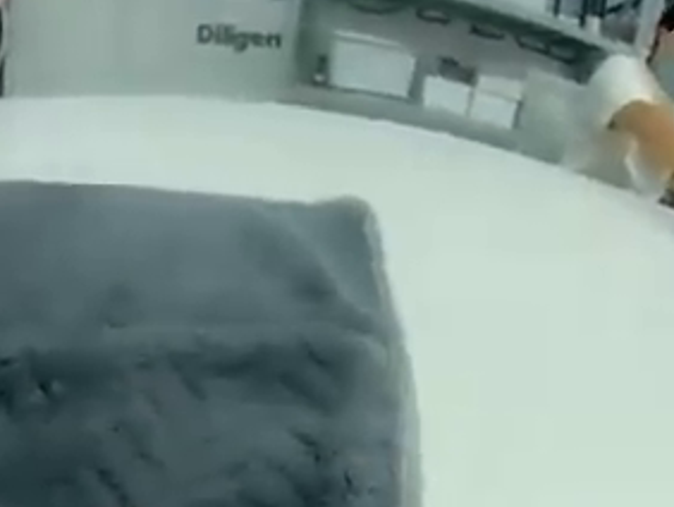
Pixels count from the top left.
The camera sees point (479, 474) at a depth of 16.3 cm.
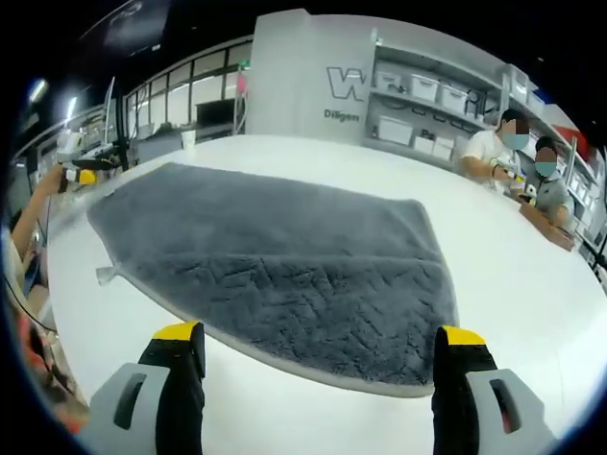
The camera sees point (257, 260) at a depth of 18.7 cm.
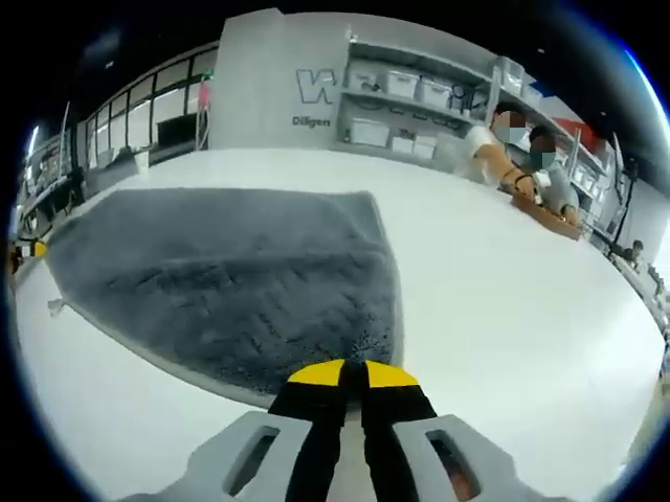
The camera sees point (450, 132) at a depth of 218.3 cm.
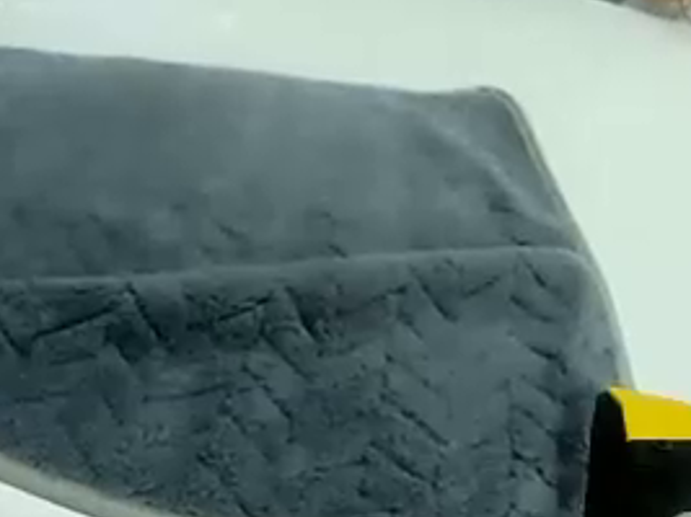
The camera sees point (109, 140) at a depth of 27.0 cm.
